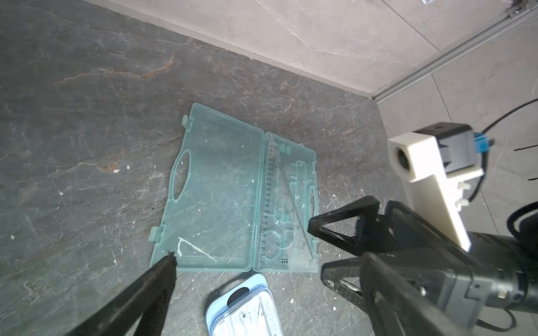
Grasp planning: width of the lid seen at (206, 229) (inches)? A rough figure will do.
6 in
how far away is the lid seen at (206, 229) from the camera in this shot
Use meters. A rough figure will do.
0.30 m
